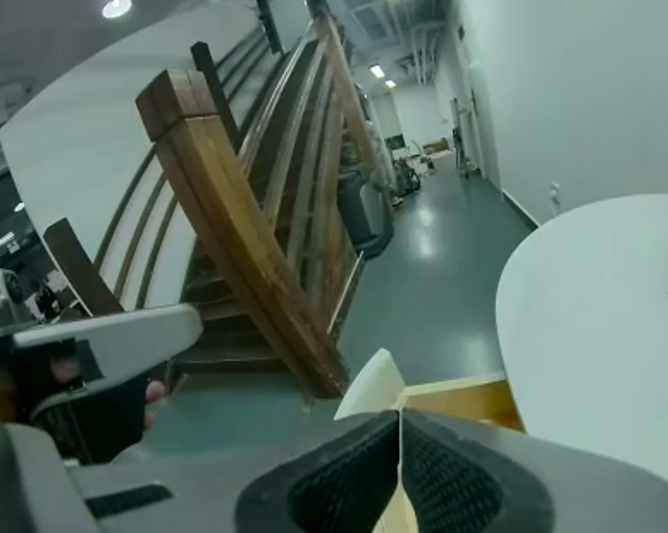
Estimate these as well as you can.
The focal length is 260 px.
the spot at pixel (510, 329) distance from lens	17.0 centimeters.
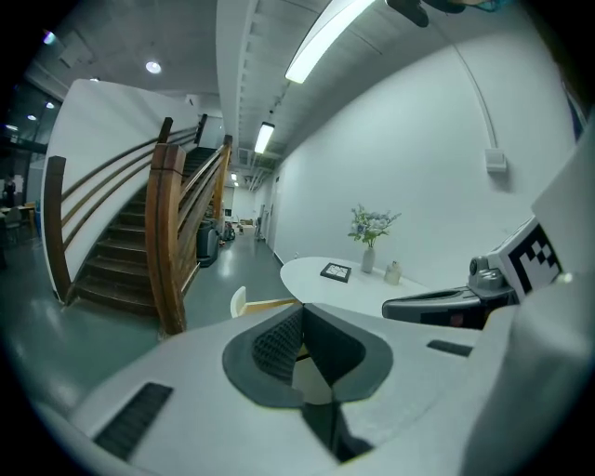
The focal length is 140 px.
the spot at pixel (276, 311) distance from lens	8.8 centimeters.
